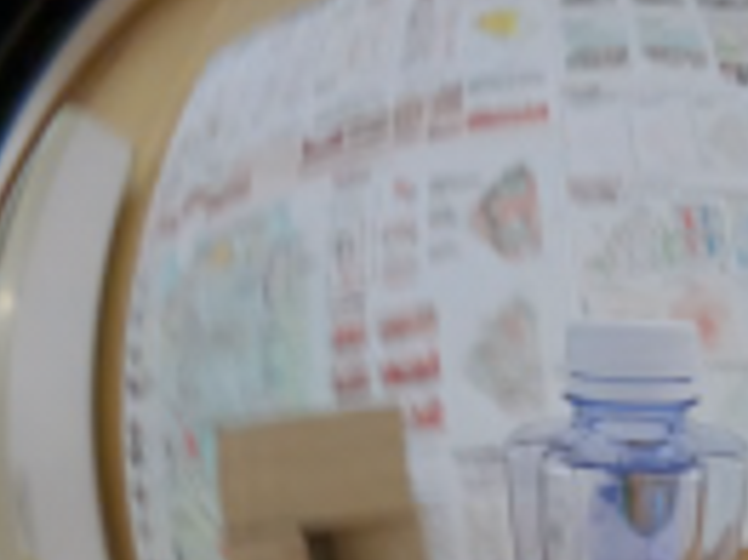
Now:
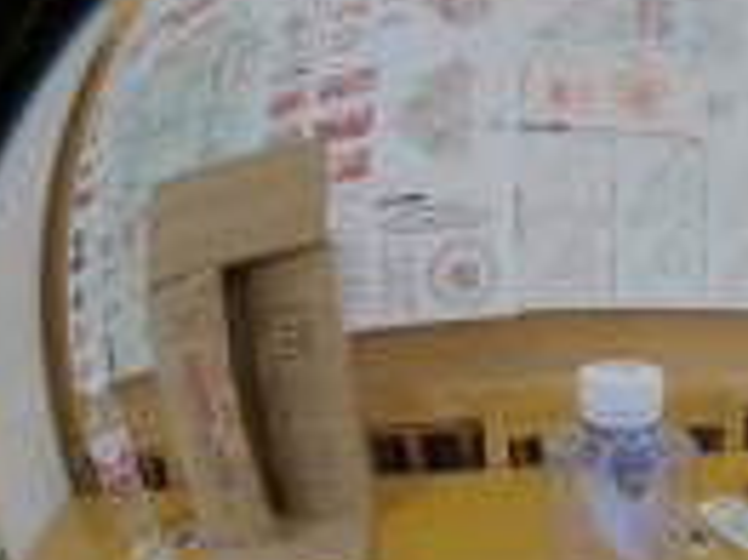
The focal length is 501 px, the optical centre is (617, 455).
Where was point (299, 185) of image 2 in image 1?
[378, 452]
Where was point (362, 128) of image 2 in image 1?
[430, 375]
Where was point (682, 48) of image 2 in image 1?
[733, 263]
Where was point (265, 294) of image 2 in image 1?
[352, 556]
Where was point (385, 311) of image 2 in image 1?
out of view
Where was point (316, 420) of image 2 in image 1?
out of view
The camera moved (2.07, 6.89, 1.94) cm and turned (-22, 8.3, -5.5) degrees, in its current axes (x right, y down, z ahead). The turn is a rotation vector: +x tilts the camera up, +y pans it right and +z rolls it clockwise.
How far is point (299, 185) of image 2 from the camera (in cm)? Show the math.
Match in image 1: (378, 452)
Lens distortion: too large to triangulate
Depth: about 33.6 cm
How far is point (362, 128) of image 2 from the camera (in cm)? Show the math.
Match in image 1: (430, 375)
Lens distortion: too large to triangulate
Depth: about 45.3 cm
